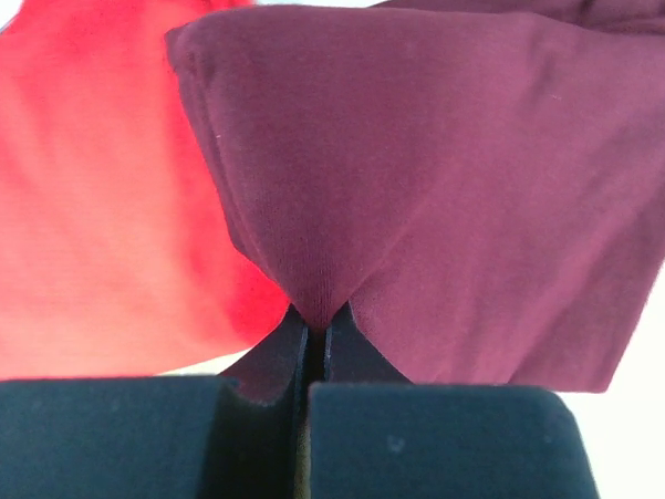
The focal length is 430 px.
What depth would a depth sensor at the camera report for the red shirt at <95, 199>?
Approx. 0.224 m
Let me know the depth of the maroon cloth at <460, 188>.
Approx. 0.178 m
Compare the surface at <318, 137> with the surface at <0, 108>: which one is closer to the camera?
The surface at <318, 137>
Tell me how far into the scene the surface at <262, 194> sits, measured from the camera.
Approx. 0.126 m
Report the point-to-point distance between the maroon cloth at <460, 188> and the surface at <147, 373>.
Approx. 0.207 m
